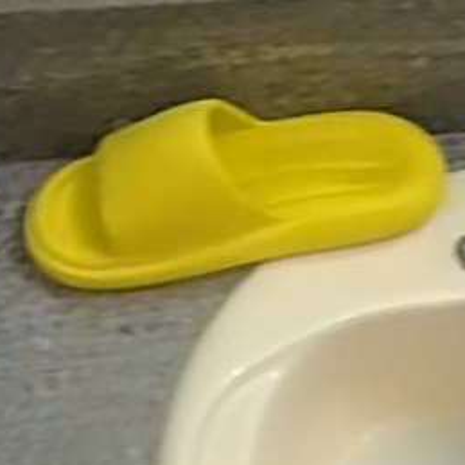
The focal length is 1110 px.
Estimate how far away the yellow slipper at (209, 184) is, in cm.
72.6
